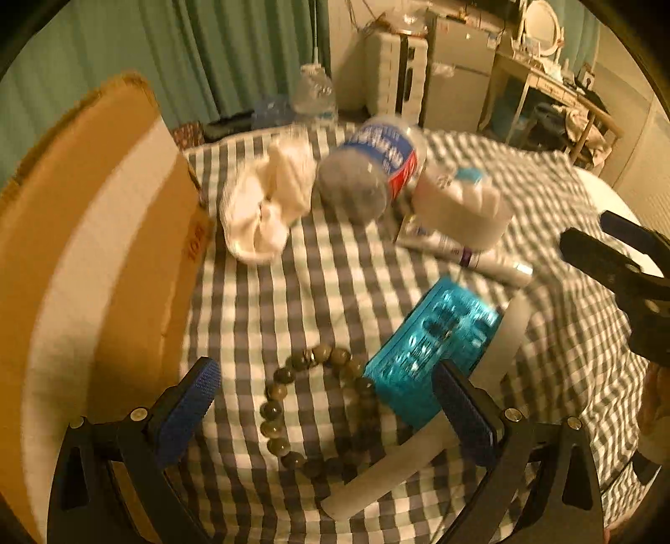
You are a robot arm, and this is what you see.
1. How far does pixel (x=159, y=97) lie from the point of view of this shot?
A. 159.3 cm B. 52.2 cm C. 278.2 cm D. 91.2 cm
D
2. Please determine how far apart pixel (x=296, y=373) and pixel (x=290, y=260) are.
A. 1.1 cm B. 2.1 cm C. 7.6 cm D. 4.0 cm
C
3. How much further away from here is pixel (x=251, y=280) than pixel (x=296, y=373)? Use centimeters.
2.8 cm
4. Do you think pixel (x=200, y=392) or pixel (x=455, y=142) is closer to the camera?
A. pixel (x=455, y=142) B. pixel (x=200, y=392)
B
